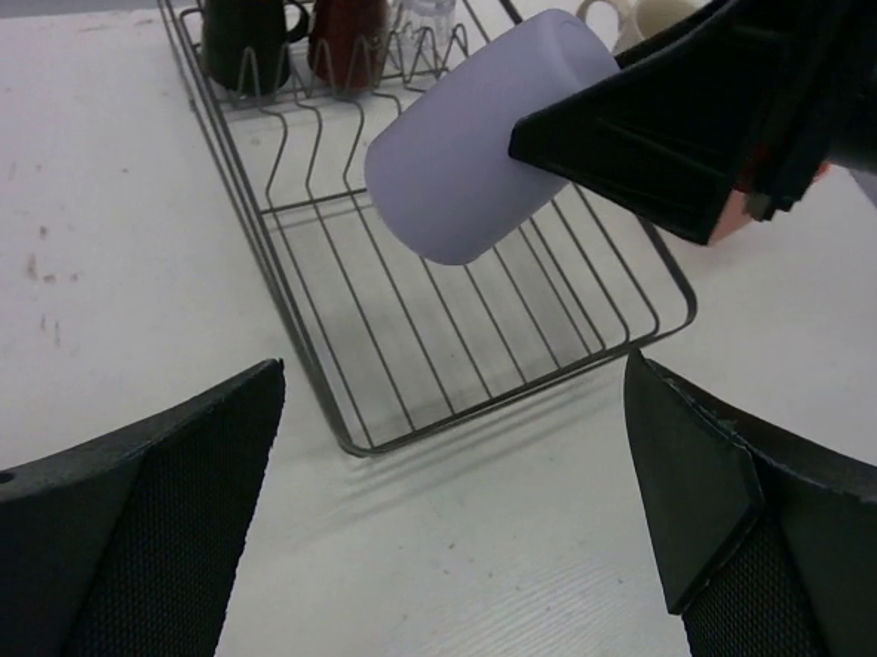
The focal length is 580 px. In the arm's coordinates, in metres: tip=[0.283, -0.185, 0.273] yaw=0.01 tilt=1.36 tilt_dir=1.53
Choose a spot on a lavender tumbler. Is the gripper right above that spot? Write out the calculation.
Lavender tumbler: pixel (450, 193)
Spot straight below the gripper: (366, 536)
Error right in the image ≈ 0.007 m
Error up in the image ≈ 0.109 m
Image right, in the arm's axes = (cos(yaw), sin(yaw)) = (cos(0.01), sin(0.01)) = (1.000, 0.010)
Image up, in the arm's axes = (-sin(yaw), cos(yaw)) = (-0.010, 1.000)
Move = error right · image right + error up · image up = 0.007 · (1.000, 0.010) + 0.109 · (-0.010, 1.000) = (0.006, 0.109) m
Target = tip + move = (0.283, -0.185) + (0.006, 0.109) = (0.289, -0.076) m
Length of the move = √(0.006² + 0.109²) = 0.109 m
Lined up (within 0.02 m)? 0.109 ≥ 0.02, so no
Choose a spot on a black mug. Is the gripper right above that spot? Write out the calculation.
Black mug: pixel (245, 37)
Spot straight below the gripper: (366, 536)
Error right in the image ≈ -0.126 m
Error up in the image ≈ 0.325 m
Image right, in the arm's axes = (cos(yaw), sin(yaw)) = (cos(0.01), sin(0.01)) = (1.000, 0.010)
Image up, in the arm's axes = (-sin(yaw), cos(yaw)) = (-0.010, 1.000)
Move = error right · image right + error up · image up = -0.126 · (1.000, 0.010) + 0.325 · (-0.010, 1.000) = (-0.129, 0.324) m
Target = tip + move = (0.283, -0.185) + (-0.129, 0.324) = (0.154, 0.139) m
Length of the move = √((-0.129)² + 0.324²) = 0.349 m
Lined up (within 0.02 m)? 0.349 ≥ 0.02, so no
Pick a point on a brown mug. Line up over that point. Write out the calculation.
Brown mug: pixel (347, 30)
Spot straight below the gripper: (366, 536)
Error right in the image ≈ -0.055 m
Error up in the image ≈ 0.355 m
Image right, in the arm's axes = (cos(yaw), sin(yaw)) = (cos(0.01), sin(0.01)) = (1.000, 0.010)
Image up, in the arm's axes = (-sin(yaw), cos(yaw)) = (-0.010, 1.000)
Move = error right · image right + error up · image up = -0.055 · (1.000, 0.010) + 0.355 · (-0.010, 1.000) = (-0.059, 0.354) m
Target = tip + move = (0.283, -0.185) + (-0.059, 0.354) = (0.224, 0.169) m
Length of the move = √((-0.059)² + 0.354²) = 0.359 m
Already lined up (within 0.02 m)? 0.359 ≥ 0.02, so no
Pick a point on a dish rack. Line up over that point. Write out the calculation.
Dish rack: pixel (413, 346)
Spot straight below the gripper: (366, 536)
Error right in the image ≈ 0.022 m
Error up in the image ≈ 0.134 m
Image right, in the arm's axes = (cos(yaw), sin(yaw)) = (cos(0.01), sin(0.01)) = (1.000, 0.010)
Image up, in the arm's axes = (-sin(yaw), cos(yaw)) = (-0.010, 1.000)
Move = error right · image right + error up · image up = 0.022 · (1.000, 0.010) + 0.134 · (-0.010, 1.000) = (0.021, 0.134) m
Target = tip + move = (0.283, -0.185) + (0.021, 0.134) = (0.304, -0.051) m
Length of the move = √(0.021² + 0.134²) = 0.136 m
Already lined up (within 0.02 m)? 0.136 ≥ 0.02, so no
